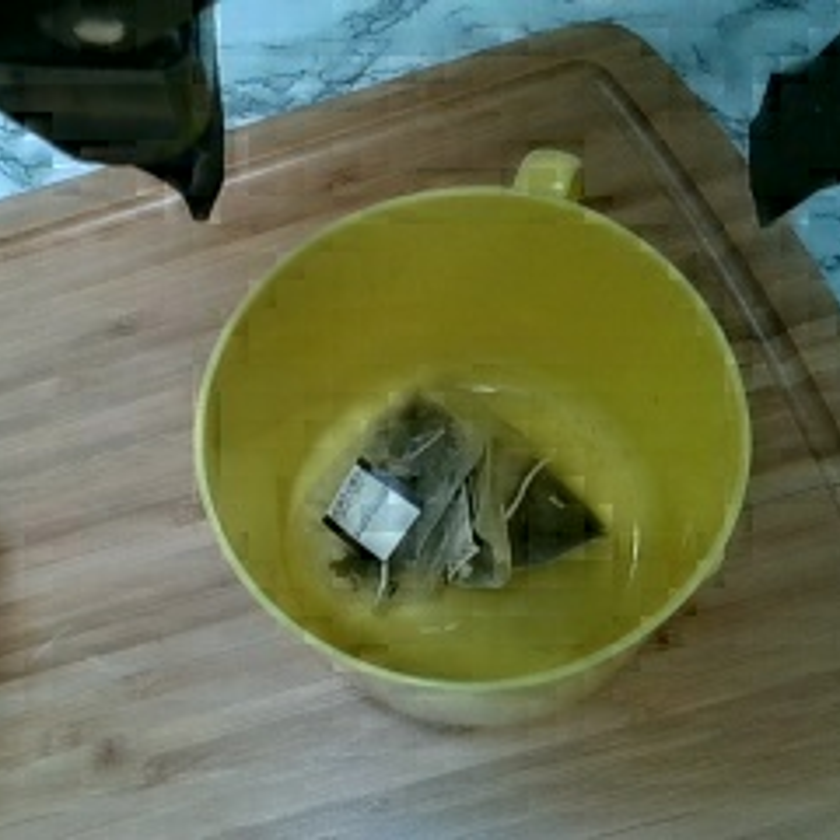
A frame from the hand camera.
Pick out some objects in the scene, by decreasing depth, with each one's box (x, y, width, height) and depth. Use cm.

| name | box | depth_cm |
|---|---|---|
| tea bag | [322, 396, 280, 210] | 26.2 |
| yellow mug | [196, 150, 553, 574] | 25.9 |

